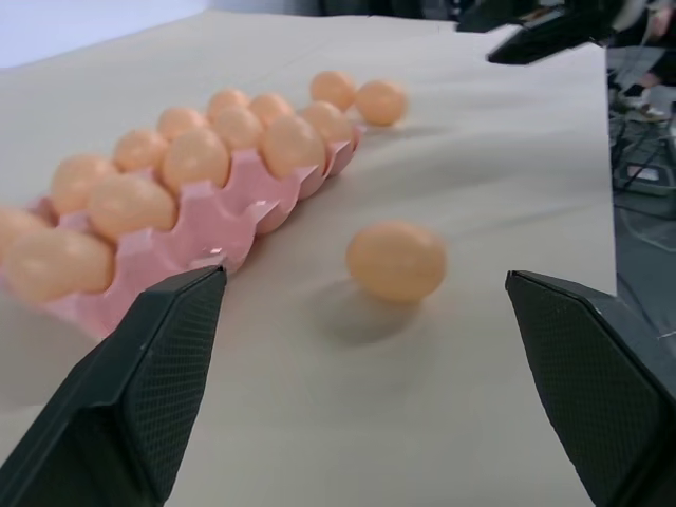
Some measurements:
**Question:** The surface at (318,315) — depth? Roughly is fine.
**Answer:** 20 centimeters from the camera.

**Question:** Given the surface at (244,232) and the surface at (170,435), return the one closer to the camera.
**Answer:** The surface at (170,435).

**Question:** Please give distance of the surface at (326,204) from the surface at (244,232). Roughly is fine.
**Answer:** ~9 centimeters

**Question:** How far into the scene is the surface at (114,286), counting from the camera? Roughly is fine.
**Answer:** Roughly 18 centimeters.

